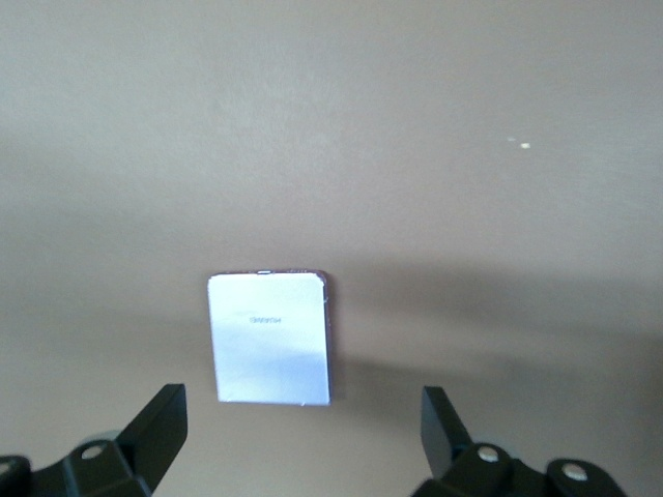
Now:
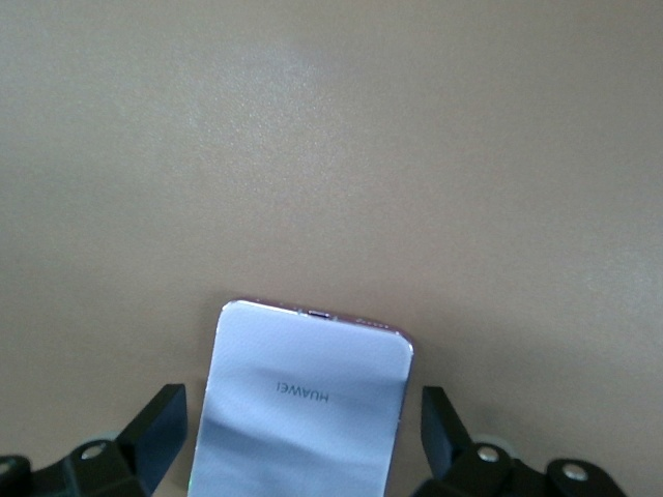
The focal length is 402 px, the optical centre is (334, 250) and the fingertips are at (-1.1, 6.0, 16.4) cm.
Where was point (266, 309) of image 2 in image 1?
[233, 276]
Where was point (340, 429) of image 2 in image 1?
[292, 336]
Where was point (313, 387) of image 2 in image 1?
[270, 315]
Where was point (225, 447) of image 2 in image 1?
[231, 360]
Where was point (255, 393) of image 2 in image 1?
[239, 327]
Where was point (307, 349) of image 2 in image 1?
[262, 294]
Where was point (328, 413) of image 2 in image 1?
[283, 329]
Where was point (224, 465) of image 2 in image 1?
[233, 370]
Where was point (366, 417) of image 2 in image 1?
[305, 326]
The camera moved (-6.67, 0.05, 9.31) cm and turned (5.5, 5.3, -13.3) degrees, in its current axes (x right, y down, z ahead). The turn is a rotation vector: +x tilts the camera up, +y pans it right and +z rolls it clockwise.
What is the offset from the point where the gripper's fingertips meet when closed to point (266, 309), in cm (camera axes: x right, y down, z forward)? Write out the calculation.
Same point in image 1: (233, 276)
Lens distortion: small
Without the rotation = (233, 276) rotated by (-5.5, -5.3, 13.3) degrees = (184, 287)
Disparity in x = 184 - 266 = -82 px
Pixels from centre = 184 - 334 = -150 px
Depth = (focal length * move right - pixels from centre * move ahead) / disparity = (402 * (-6.67) - (-150) * 9.31) / (-82) = (-2681.34 - (-1396.5)) / (-82) = -1284.84 / (-82) = 15.7 cm
Right of the camera = (x - centre x) * depth / focal length = (266 - 334) * 15.7 / 402 = -2.7 cm
Down from the camera = (y - centre y) * depth / focal length = (309 - 250) * 15.7 / 402 = 2.3 cm
Offset = (right, down, depth) - fingertips = (-2.7, 2.3, 15.7) - (-1.1, 6.0, 16.4) = (-1.6, -3.7, -0.7) cm
Would the fingertips close on that exact spot? no
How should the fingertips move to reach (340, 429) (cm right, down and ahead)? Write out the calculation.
Same point in image 1: (292, 336)
Lens distortion: small
Without the rotation = (292, 336) rotated by (-5.5, -5.3, 13.3) degrees = (229, 362)
Disparity in x = 229 - 340 = -111 px
Pixels from centre = 229 - 334 = -105 px
Depth = (focal length * move right - pixels from centre * move ahead) / disparity = (402 * (-6.67) - (-105) * 9.31) / (-111) = (-2681.34 - (-977.55)) / (-111) = -1703.79 / (-111) = 15.3 cm
Right of the camera = (x - centre x) * depth / focal length = (340 - 334) * 15.3 / 402 = 0.2 cm
Down from the camera = (y - centre y) * depth / focal length = (429 - 250) * 15.3 / 402 = 6.8 cm
Offset = (right, down, depth) - fingertips = (0.2, 6.8, 15.3) - (-1.1, 6.0, 16.4) = (1.3, 0.8, -1.1) cm
Would the fingertips close on that exact spot? yes
